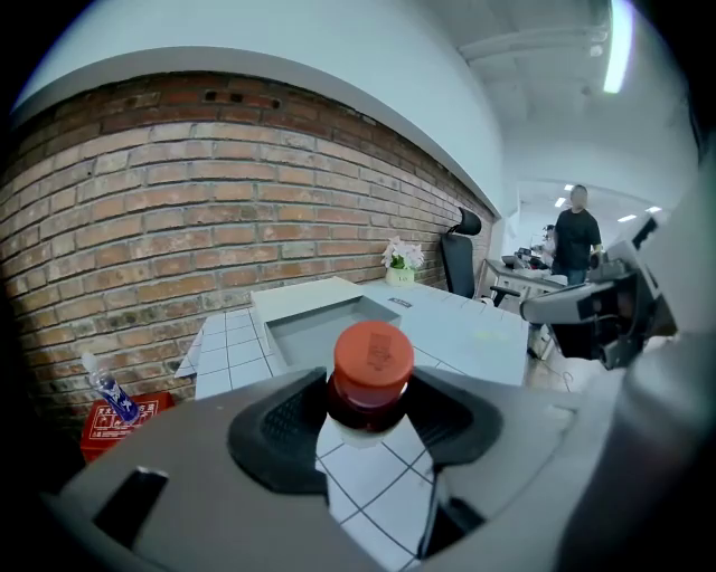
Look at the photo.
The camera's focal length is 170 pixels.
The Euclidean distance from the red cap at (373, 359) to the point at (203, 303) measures 539 mm.
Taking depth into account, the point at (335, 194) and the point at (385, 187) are 262 mm apart.
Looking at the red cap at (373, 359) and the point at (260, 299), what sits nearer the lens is the red cap at (373, 359).
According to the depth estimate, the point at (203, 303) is 370 mm from the camera.
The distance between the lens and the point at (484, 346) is 319 mm.
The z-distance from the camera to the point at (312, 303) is 350 mm.
